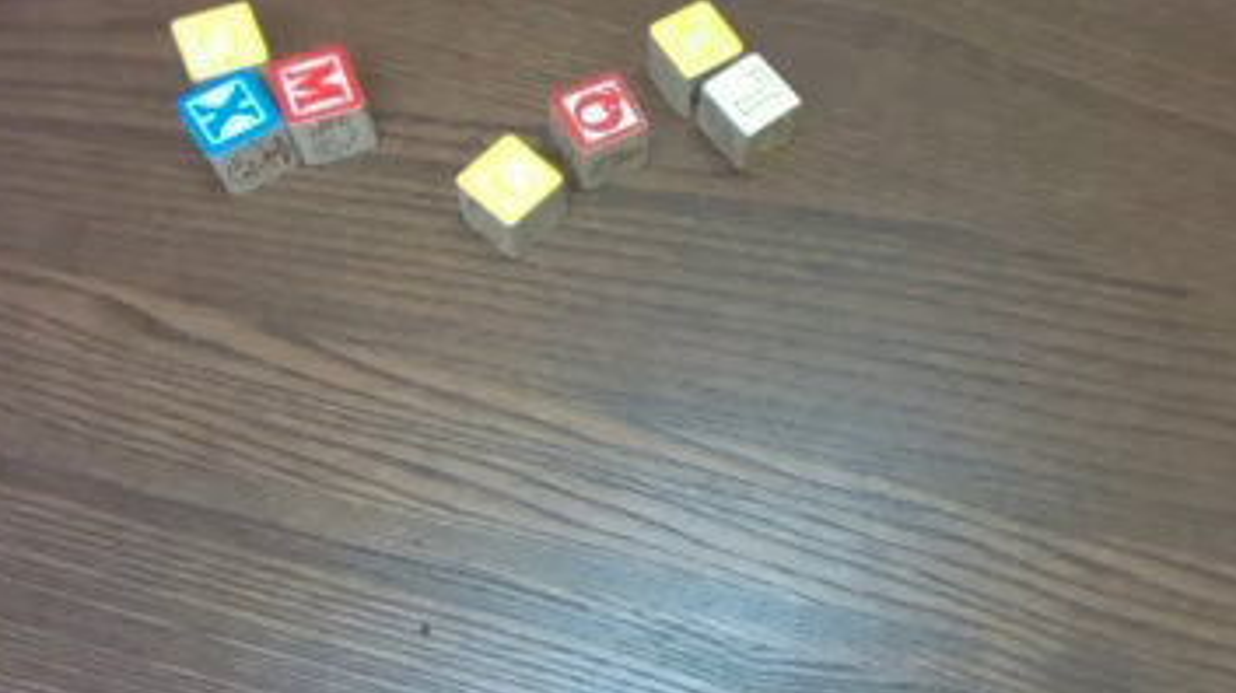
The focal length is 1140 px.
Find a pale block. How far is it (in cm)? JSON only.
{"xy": [751, 106], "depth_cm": 45.9}
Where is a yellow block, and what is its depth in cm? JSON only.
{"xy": [222, 40], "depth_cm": 43.8}
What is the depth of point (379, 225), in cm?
45.2
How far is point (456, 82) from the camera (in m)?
0.480
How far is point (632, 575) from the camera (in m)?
0.417
